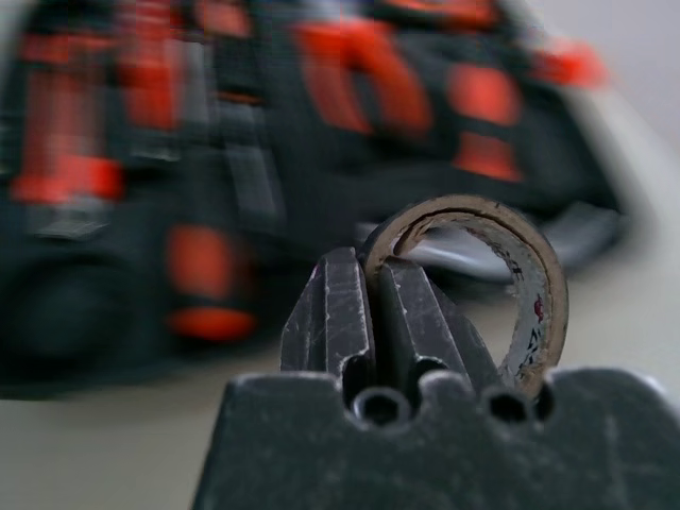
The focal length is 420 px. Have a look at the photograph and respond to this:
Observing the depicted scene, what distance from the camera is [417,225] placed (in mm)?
105

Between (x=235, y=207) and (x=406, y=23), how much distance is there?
0.154 meters

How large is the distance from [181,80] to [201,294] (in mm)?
125

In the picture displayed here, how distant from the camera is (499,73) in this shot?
0.226 metres

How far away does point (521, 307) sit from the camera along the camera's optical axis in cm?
11.2

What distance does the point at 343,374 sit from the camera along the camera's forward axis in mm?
63

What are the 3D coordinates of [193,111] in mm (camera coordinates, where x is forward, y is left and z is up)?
(210, 71, 71)

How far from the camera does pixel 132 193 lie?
191mm

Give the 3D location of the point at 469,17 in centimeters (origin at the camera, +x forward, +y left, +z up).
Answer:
(24.9, -7.8, 13.9)

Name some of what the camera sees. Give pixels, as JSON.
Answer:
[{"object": "tape roll", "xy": [499, 283]}]

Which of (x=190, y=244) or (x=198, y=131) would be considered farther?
(x=198, y=131)

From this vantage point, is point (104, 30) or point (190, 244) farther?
point (104, 30)

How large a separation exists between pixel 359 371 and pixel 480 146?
0.545 ft

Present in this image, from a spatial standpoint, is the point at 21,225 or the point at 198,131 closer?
the point at 21,225

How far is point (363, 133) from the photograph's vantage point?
0.688 ft

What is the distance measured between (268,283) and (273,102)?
0.296 ft

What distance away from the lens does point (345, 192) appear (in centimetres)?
18.7

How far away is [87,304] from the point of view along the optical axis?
6.50 inches
